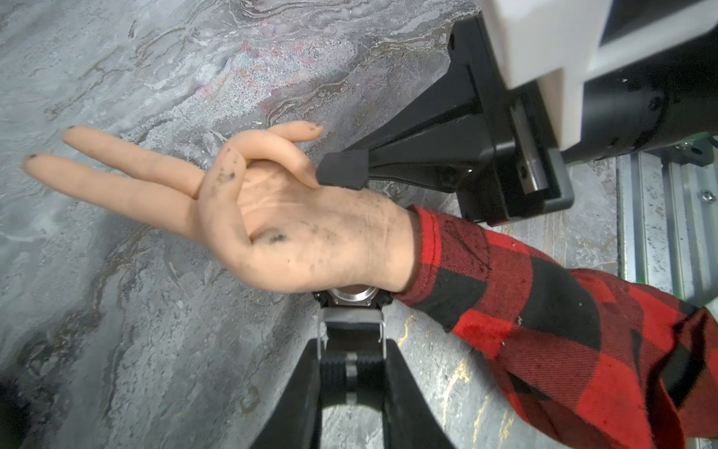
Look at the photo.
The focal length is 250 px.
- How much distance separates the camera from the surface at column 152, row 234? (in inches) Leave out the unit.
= 7.4
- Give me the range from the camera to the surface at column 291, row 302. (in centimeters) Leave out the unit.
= 18.0
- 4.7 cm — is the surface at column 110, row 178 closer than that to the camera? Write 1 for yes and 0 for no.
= 0
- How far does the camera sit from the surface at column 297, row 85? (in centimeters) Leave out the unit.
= 23.8
